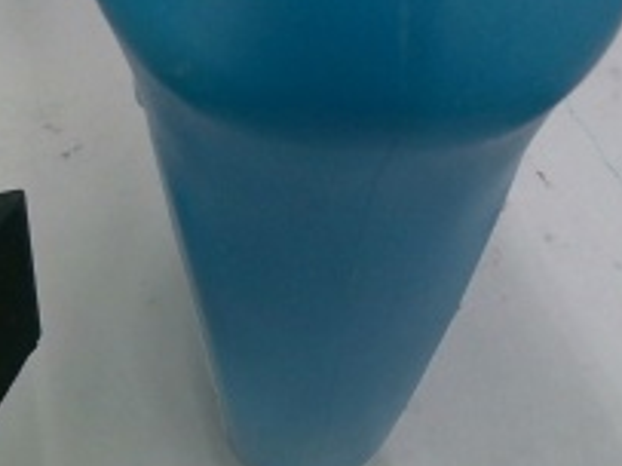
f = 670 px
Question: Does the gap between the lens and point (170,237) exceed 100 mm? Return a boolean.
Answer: True

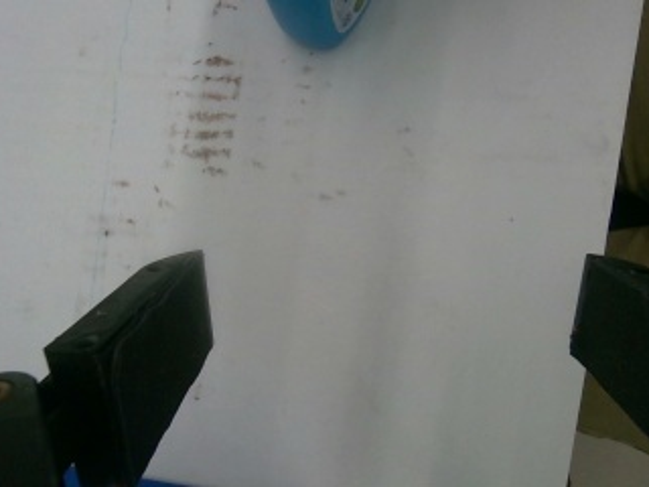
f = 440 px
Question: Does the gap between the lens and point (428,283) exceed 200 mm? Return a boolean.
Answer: True

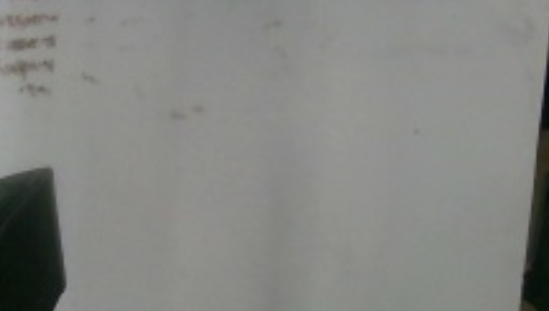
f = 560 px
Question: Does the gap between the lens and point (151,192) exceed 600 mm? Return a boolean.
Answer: False

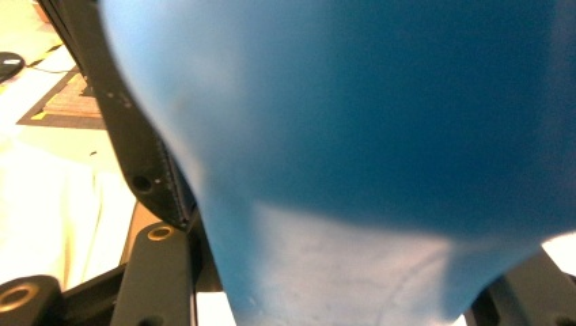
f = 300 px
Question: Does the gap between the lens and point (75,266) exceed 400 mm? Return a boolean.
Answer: False

